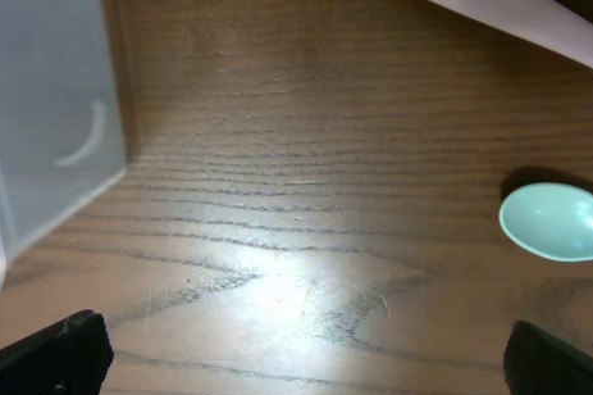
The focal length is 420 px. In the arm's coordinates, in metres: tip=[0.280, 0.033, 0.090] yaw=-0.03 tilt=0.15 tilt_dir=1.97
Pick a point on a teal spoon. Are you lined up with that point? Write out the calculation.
Teal spoon: pixel (559, 221)
Spot straight below the gripper: (316, 209)
Gap right in the picture: about 0.105 m
Gap up in the picture: about 0.001 m
Picture right, in the arm's axes = (cos(yaw), sin(yaw)) = (cos(-0.03), sin(-0.03)) = (1.000, -0.030)
Picture up, in the arm's axes = (-sin(yaw), cos(yaw)) = (0.030, 1.000)
Move = gap right * picture right + gap up * picture up = 0.105 * (1.000, -0.030) + 0.001 * (0.030, 1.000) = (0.105, -0.002) m
Target = tip + move = (0.280, 0.033) + (0.105, -0.002) = (0.385, 0.031) m
Length of the move = sqrt(0.105^2 + (-0.002)^2) = 0.105 m
Lined up (within 0.02 m)? 0.105 >= 0.02, so no
